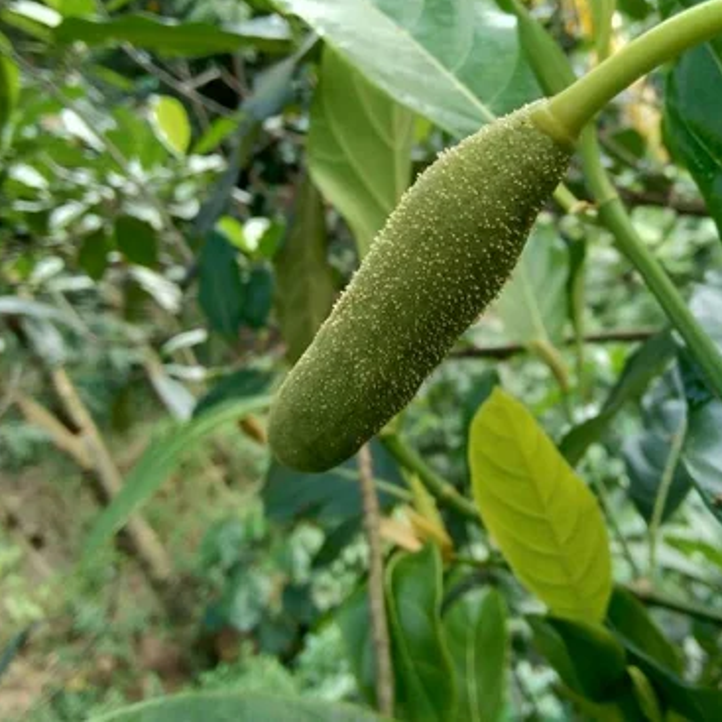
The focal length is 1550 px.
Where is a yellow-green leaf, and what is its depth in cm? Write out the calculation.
Location: (540, 512)
Opposite edges: (484, 404), (597, 622)
Size in pixels = √((597 - 484)² + (622 - 404)²) = 246 px
Real size ≈ 5.9 cm
Depth = focal length · real size / size in pixels = 1550 · 5.9 / 246 = 37.2 cm
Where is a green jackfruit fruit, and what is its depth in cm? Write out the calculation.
Location: (420, 288)
Opposite edges: (290, 465), (545, 119)
Size in pixels = √((545 - 290)² + (465 - 119)²) = 430 px
Real size ≈ 7.0 cm
Depth = focal length · real size / size in pixels = 1550 · 7.0 / 430 = 25.2 cm
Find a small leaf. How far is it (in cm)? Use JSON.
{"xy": [394, 20], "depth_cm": 39.2}
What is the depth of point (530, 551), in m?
0.379
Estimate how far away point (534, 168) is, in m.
0.250
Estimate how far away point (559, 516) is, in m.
0.371
